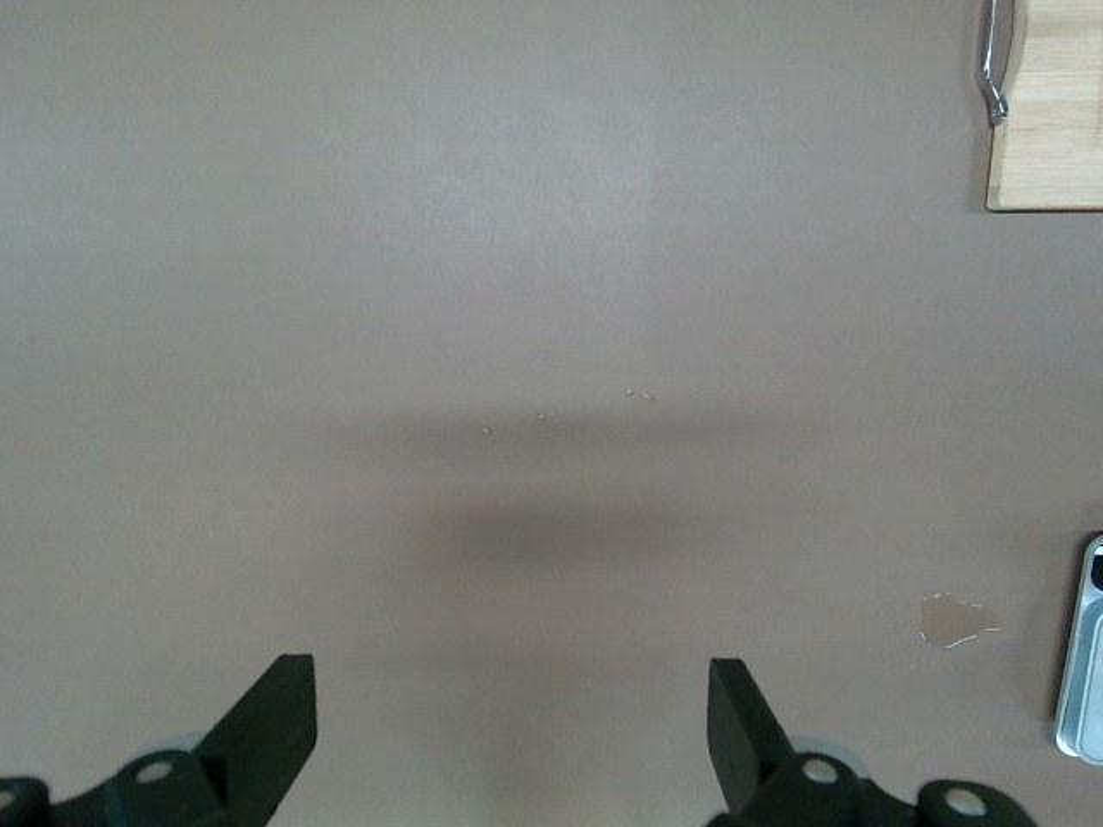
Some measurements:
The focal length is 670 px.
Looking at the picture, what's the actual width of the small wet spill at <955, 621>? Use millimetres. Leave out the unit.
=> 53
